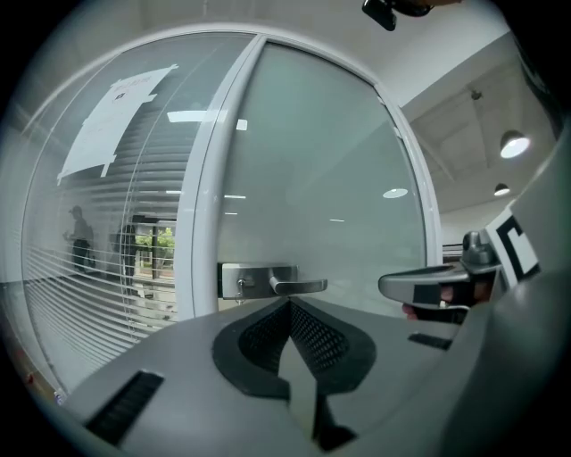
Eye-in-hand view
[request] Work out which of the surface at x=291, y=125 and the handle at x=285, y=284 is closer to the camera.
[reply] The nearer one is the handle at x=285, y=284.
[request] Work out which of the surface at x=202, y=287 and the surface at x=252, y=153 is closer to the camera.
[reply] The nearer one is the surface at x=202, y=287.
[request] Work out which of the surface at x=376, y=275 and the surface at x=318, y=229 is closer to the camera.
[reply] The nearer one is the surface at x=318, y=229.
